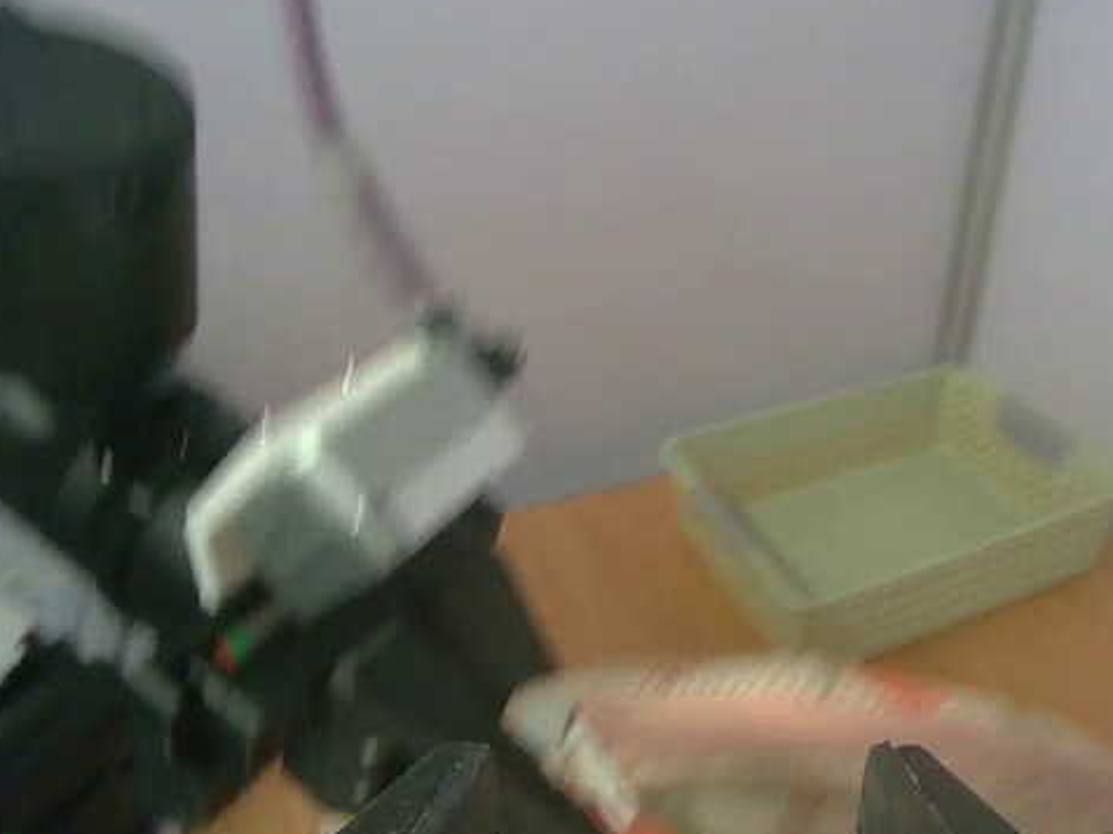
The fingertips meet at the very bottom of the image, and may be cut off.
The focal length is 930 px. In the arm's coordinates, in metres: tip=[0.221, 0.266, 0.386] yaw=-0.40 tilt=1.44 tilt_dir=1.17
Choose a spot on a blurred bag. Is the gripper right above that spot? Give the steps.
Blurred bag: at (818, 828)
Spot straight below the gripper: below the image
Gap right in the image ≈ 0.027 m
Gap up in the image ≈ 0.054 m
Image right, in the arm's axes = (cos(yaw), sin(yaw)) = (cos(-0.40), sin(-0.40)) = (0.921, -0.389)
Image up, in the arm's axes = (-sin(yaw), cos(yaw)) = (0.389, 0.921)
Move = gap right · image right + gap up · image up = 0.027 · (0.921, -0.389) + 0.054 · (0.389, 0.921) = (0.046, 0.039) m
Target = tip + move = (0.221, 0.266) + (0.046, 0.039) = (0.267, 0.305) m
Distance to move = √(0.046² + 0.039²) = 0.060 m
Lined up (within 0.02 m)? 0.060 ≥ 0.02, so no
